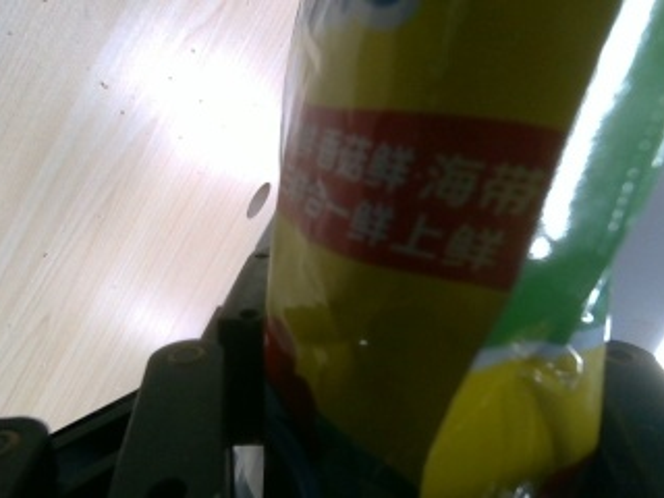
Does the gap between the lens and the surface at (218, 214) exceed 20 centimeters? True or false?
True.
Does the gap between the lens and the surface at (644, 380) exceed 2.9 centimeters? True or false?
True.
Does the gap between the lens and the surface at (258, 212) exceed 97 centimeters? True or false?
False.
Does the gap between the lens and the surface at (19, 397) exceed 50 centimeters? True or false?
False.
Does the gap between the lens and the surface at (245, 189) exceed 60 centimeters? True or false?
False.
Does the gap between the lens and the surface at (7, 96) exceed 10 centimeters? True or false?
True.
